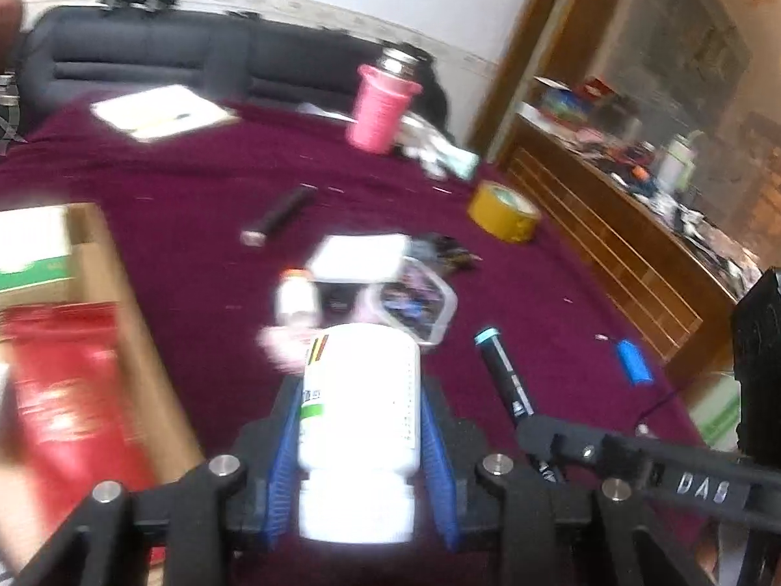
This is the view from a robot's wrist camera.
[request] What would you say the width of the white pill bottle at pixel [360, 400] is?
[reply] 3.0cm
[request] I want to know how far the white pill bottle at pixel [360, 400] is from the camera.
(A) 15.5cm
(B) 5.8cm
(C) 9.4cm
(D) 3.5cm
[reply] (C)
